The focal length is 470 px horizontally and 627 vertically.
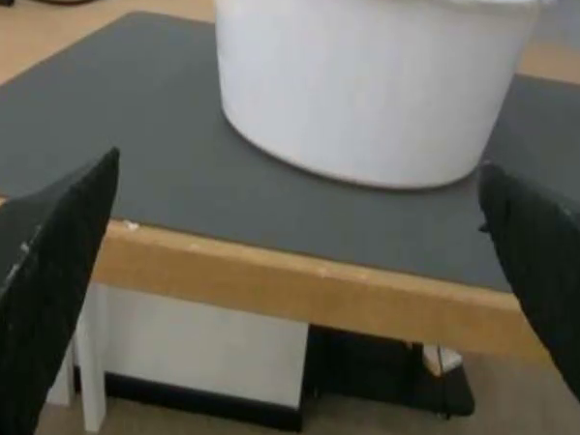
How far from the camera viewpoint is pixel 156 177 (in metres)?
0.274

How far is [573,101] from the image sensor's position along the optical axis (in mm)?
515

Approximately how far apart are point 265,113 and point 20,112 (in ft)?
0.563

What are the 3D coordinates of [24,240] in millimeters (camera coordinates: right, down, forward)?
(-52, 3, 88)

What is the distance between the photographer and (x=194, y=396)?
116.5 cm

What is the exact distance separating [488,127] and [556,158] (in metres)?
0.109

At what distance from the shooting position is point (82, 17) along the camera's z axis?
53.3cm

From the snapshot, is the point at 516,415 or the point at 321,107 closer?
the point at 321,107

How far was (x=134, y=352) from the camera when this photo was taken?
3.732ft

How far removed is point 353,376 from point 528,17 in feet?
3.549

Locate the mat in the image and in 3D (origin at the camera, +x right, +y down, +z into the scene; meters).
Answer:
[117, 109], at (-0.128, -0.060, 0.338)

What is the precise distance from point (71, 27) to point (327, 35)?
1.216 ft

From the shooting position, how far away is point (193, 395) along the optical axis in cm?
116.5

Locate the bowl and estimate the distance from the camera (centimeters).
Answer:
[367,82], 25.8 centimeters

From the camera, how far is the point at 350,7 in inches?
9.39

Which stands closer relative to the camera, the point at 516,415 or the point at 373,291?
the point at 373,291

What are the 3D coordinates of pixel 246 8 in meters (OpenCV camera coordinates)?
(-0.026, -0.092, 0.267)

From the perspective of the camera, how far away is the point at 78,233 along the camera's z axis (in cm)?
10.5

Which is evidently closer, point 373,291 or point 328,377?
point 373,291
